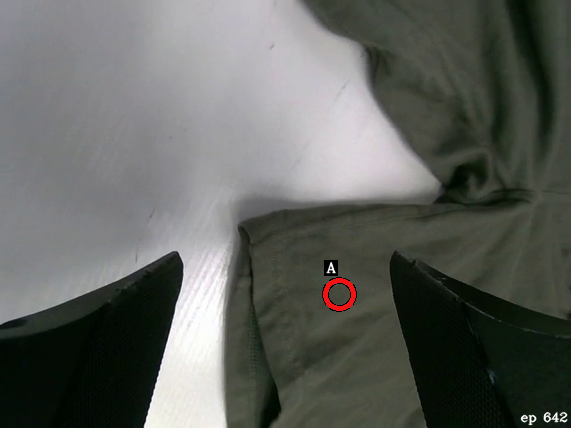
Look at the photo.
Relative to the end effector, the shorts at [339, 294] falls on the right.
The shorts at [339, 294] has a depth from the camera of 8.5 inches.
